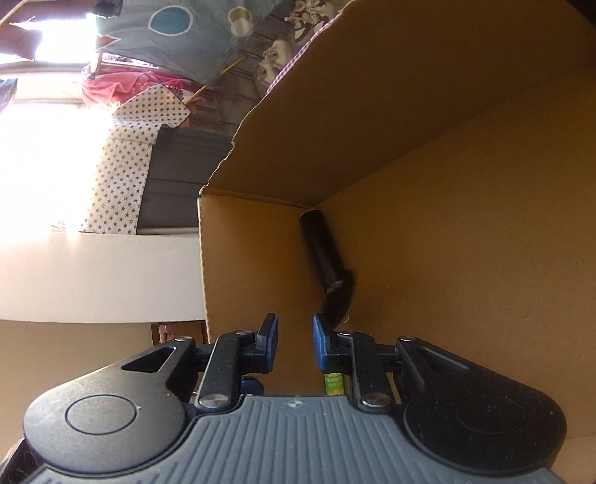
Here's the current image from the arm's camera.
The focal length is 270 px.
Of the pair the spot at pixel (317,152) and the spot at pixel (465,254), the one farther out is the spot at pixel (317,152).
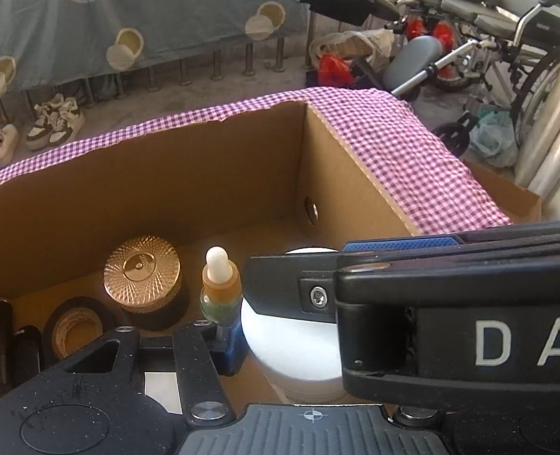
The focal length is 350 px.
Of the pair the spot at pixel (74,198) and the spot at pixel (208,40), the one farther out is the spot at pixel (208,40).
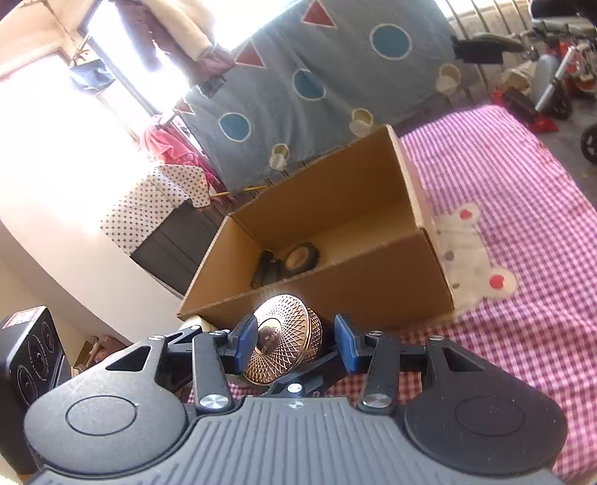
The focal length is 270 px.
Of the pair the spot at pixel (494,317) and the spot at pixel (127,230), the one farther out is the spot at pixel (127,230).
